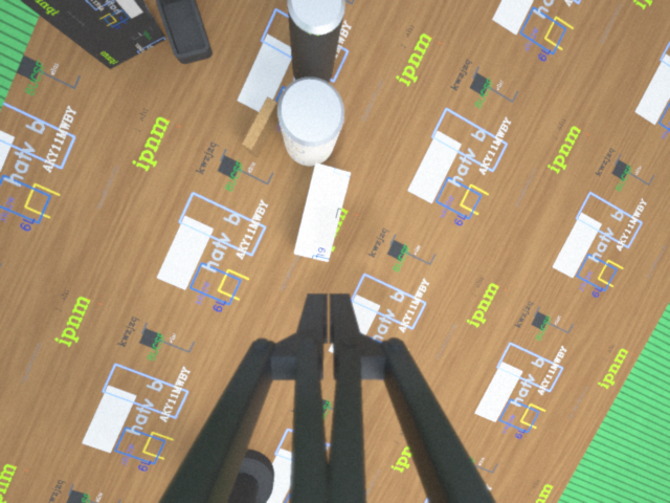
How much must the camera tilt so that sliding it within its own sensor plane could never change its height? About 9 deg.
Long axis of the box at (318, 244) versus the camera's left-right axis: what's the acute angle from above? About 76 deg.
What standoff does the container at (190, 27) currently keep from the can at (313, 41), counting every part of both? About 103 mm.
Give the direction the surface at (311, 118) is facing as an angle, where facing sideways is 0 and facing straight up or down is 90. About 90 deg.
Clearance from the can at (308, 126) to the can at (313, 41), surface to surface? About 32 mm.
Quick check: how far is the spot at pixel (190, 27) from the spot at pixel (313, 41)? About 201 mm.
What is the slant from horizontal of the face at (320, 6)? About 0 deg.
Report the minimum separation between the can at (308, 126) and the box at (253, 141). About 17 mm.
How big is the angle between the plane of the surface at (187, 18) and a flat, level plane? About 0 deg.
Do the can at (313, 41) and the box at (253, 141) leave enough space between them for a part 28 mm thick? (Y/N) Y.
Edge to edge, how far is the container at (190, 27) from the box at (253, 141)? About 99 mm.
